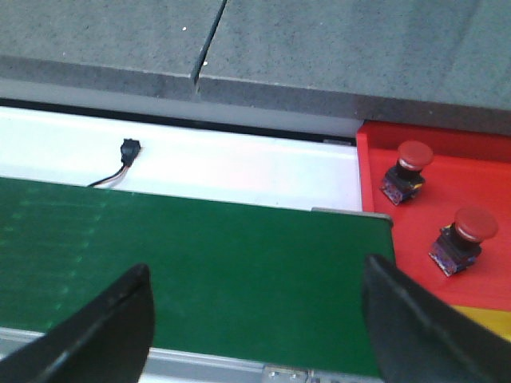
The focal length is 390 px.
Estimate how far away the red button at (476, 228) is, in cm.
37.9
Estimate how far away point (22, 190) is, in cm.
38.6
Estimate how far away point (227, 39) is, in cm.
53.6
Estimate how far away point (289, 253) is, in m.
0.353
